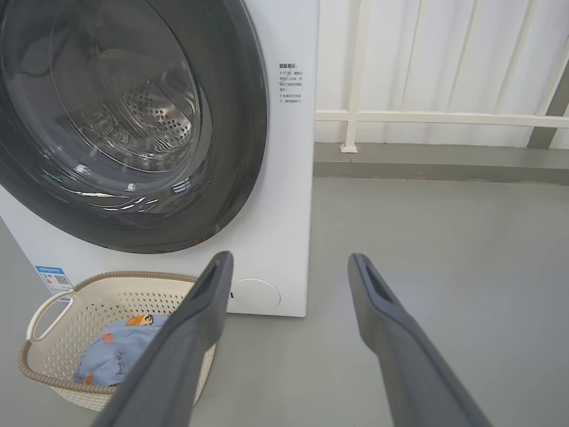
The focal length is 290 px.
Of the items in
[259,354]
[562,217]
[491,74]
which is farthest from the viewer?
[491,74]

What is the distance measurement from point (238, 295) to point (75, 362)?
297 millimetres

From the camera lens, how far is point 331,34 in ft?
3.423

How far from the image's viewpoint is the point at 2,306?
648 mm

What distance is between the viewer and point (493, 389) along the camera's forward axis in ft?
1.585

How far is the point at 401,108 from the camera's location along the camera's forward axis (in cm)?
116.1

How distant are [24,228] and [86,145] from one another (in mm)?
217

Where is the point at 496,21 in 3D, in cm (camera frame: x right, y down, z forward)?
(71.9, -65.3, 97.1)

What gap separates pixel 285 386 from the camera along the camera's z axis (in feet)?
1.636

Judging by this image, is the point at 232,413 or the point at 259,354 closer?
the point at 232,413

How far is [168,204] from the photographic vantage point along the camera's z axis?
1.452 ft

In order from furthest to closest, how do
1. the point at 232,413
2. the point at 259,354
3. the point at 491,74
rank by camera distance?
the point at 491,74 > the point at 259,354 > the point at 232,413

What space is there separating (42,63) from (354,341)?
0.681m

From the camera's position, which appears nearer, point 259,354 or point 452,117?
point 259,354

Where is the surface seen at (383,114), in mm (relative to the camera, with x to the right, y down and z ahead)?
(383, -385, 1150)

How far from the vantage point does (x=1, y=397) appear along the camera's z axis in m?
0.478

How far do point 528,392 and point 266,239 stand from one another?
50.4 centimetres

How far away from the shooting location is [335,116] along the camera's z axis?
1.152 metres

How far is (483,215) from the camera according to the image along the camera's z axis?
93.1 cm

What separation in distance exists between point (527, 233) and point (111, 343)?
41.85 inches

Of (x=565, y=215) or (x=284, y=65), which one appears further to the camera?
(x=565, y=215)

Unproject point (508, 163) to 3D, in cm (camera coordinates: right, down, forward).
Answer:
(85.4, -19.1, 111.7)

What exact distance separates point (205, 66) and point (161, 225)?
244mm
